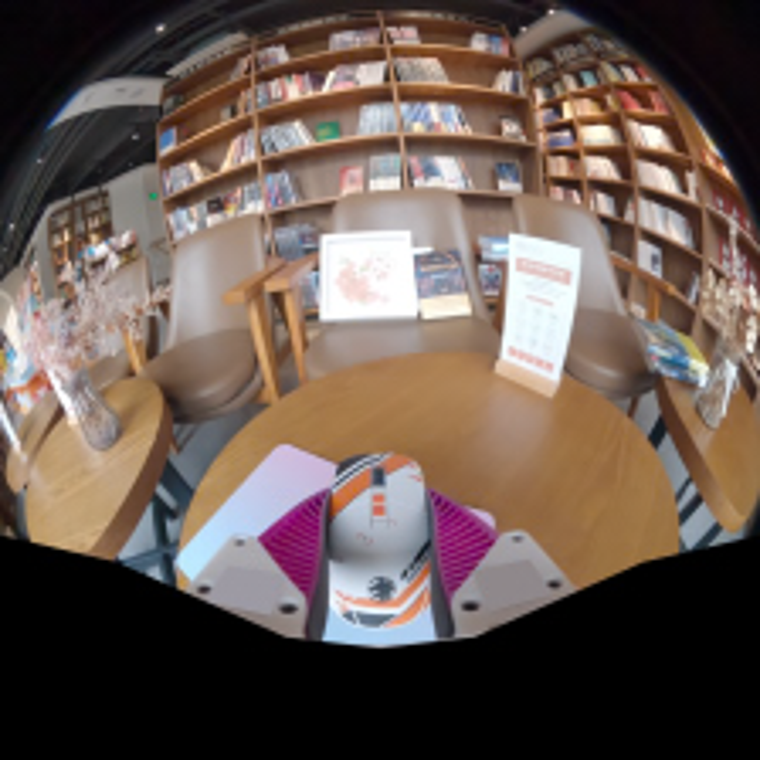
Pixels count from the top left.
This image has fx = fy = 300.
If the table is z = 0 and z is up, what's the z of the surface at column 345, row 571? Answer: Its height is 126mm.
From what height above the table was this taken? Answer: The camera is at 262mm.
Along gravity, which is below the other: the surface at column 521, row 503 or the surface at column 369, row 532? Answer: The surface at column 521, row 503 is lower.
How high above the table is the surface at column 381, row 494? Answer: Its height is 144mm.
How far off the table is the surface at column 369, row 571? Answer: Its height is 126mm.
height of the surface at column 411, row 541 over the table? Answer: Its height is 133mm.
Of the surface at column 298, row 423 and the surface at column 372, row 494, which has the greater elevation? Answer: It's the surface at column 372, row 494.
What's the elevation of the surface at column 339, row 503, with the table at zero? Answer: Its height is 144mm.
